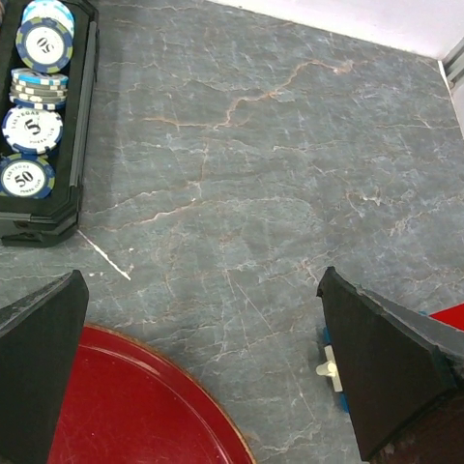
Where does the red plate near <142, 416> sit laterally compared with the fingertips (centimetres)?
Left by 4.0 centimetres.
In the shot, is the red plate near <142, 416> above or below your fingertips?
Below.
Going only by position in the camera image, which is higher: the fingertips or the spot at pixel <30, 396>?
The fingertips.
